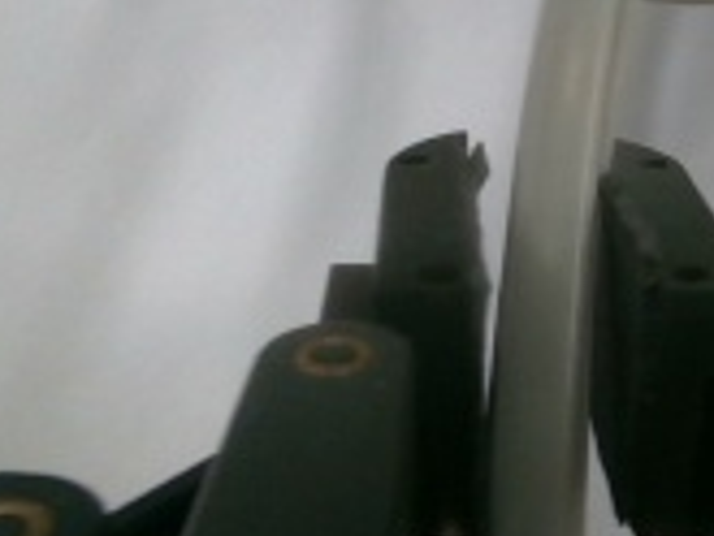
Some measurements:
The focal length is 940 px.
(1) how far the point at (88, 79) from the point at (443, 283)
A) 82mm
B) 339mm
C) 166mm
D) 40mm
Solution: C) 166mm
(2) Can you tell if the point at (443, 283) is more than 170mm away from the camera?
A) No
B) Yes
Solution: A) No
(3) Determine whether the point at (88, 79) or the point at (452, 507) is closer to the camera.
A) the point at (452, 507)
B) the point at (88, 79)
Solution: A) the point at (452, 507)
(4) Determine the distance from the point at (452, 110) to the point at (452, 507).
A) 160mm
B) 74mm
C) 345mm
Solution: A) 160mm
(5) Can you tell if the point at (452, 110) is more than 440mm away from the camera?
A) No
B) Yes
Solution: A) No
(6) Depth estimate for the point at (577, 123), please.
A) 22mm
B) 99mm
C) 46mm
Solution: B) 99mm
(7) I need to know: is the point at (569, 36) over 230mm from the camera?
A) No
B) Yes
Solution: A) No
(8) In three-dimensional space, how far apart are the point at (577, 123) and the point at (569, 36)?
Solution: 11mm
